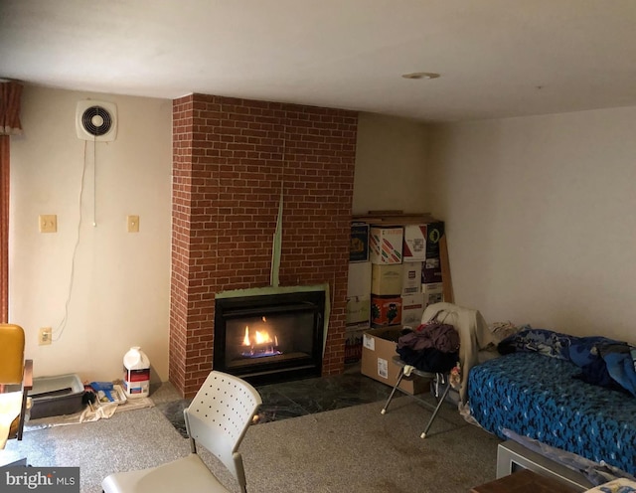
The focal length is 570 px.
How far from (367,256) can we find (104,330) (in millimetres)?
2270

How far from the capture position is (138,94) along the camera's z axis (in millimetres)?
4121

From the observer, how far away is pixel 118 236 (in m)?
4.25

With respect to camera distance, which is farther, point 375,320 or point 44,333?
point 375,320

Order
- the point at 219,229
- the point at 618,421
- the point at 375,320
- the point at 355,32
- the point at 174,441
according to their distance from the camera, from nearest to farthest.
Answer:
the point at 355,32, the point at 618,421, the point at 174,441, the point at 219,229, the point at 375,320

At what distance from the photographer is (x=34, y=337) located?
404cm

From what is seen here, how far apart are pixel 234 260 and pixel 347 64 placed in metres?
1.99

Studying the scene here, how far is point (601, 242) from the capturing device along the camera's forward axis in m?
4.10

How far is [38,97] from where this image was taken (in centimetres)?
388

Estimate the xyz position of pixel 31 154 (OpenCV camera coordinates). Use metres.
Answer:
(-1.94, -0.62, 3.89)

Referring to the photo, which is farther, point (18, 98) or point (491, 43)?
point (18, 98)

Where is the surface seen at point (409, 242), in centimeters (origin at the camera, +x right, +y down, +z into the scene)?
(84, -4, 523)

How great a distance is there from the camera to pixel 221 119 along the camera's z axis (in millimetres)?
4090

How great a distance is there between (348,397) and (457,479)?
4.13 ft

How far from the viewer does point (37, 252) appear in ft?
13.1

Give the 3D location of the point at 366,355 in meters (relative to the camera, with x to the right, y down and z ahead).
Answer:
(0.40, 0.91, 4.81)

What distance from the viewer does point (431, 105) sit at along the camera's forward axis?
4.11 meters

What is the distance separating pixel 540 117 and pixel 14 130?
12.4ft

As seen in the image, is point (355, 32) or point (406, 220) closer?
point (355, 32)

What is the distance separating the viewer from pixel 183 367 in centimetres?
425

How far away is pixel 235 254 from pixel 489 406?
2057mm

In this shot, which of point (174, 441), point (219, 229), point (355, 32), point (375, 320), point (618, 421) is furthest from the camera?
point (375, 320)

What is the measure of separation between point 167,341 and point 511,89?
10.2 ft
